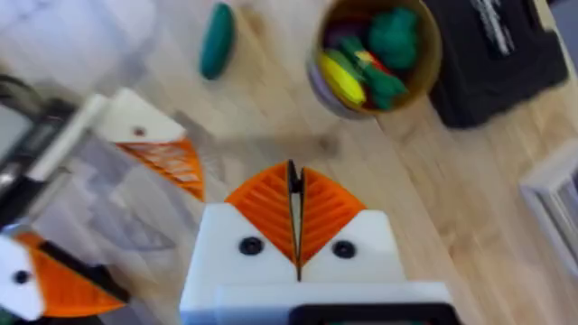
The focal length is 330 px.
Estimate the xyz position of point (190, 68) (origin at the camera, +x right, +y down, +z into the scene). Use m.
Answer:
(-0.128, -0.112, 0.411)

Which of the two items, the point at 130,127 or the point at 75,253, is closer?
the point at 130,127

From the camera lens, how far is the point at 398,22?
359 mm

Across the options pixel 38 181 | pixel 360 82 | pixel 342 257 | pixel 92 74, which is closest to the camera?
pixel 342 257

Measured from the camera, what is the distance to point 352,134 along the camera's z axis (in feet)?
1.487

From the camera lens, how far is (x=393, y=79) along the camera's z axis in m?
0.342

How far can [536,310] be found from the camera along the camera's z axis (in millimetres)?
527

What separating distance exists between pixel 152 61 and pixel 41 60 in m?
0.123

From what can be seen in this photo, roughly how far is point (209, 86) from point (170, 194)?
0.147m

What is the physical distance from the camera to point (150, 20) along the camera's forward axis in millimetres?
399

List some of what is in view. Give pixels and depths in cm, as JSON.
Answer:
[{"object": "dark teal vegetable", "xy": [217, 41], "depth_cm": 38.3}, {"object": "bucket", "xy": [375, 54], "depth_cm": 38.1}]

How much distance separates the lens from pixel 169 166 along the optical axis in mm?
261

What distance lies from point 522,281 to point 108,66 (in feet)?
2.192

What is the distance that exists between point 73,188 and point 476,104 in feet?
1.665

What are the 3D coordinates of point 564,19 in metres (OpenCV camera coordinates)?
(0.401, -0.205, 0.488)

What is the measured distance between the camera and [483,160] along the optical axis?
49.0 centimetres

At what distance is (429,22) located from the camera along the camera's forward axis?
0.357m

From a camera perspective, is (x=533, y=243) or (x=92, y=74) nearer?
(x=92, y=74)
